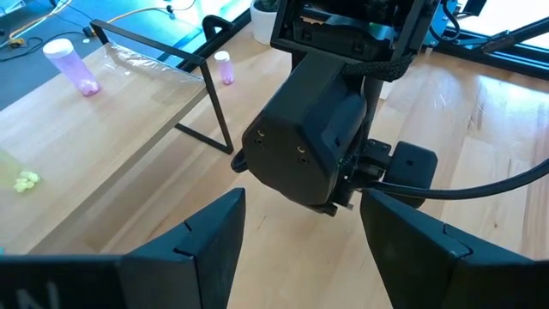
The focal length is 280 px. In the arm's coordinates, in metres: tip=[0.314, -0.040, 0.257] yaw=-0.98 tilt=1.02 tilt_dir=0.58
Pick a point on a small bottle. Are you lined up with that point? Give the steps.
Small bottle: pixel (60, 51)
Where the gripper would land, going straight down: below the picture
Gap right in the picture ≈ -0.242 m
Gap up in the picture ≈ 0.218 m
Picture right, in the arm's axes = (cos(yaw), sin(yaw)) = (cos(-0.98), sin(-0.98)) = (0.557, -0.830)
Picture up, in the arm's axes = (-sin(yaw), cos(yaw)) = (0.830, 0.557)
Move = gap right × picture right + gap up × picture up = -0.242 × (0.557, -0.830) + 0.218 × (0.830, 0.557) = (0.046, 0.322) m
Target = tip + move = (0.314, -0.040) + (0.046, 0.322) = (0.360, 0.282) m
Distance to move = √(0.046² + 0.322²) = 0.325 m
Lined up (within 0.02 m)? 0.325 ≥ 0.02, so no
